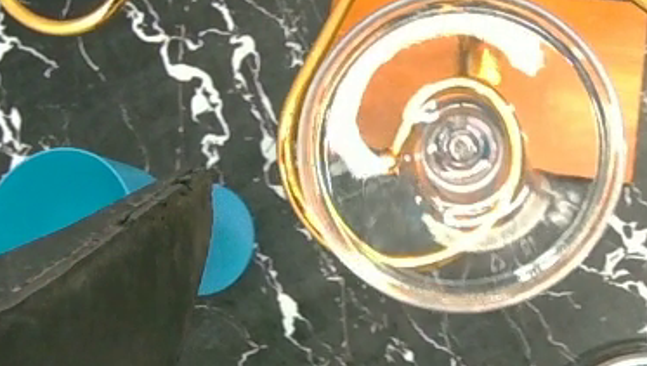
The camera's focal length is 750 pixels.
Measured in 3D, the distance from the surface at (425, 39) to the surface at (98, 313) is 88 millimeters.
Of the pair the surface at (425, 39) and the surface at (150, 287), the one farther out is the surface at (425, 39).
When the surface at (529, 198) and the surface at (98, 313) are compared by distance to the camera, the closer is the surface at (98, 313).
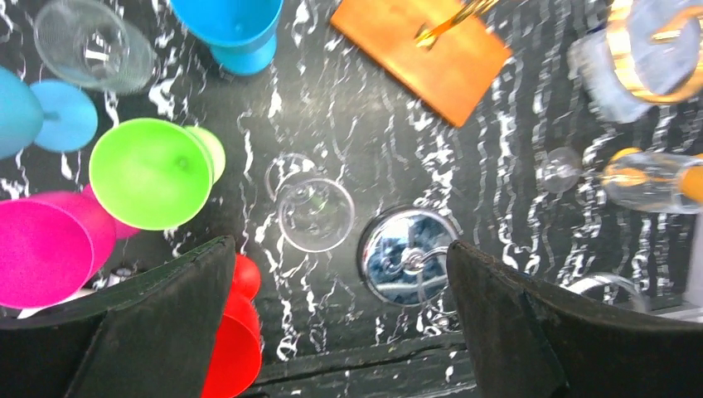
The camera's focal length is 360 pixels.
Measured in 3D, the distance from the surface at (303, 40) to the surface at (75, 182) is 308 millimeters.
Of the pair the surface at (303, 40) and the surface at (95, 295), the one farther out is the surface at (303, 40).
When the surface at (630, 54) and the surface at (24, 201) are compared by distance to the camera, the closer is the surface at (24, 201).
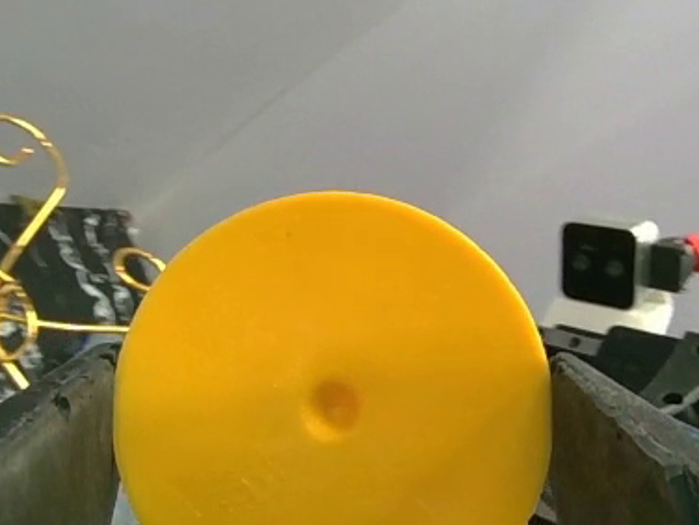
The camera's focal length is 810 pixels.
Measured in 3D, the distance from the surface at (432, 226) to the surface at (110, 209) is 965 millimeters.
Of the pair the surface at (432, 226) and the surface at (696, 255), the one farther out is the surface at (696, 255).
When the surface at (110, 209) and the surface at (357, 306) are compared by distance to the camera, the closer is the surface at (357, 306).
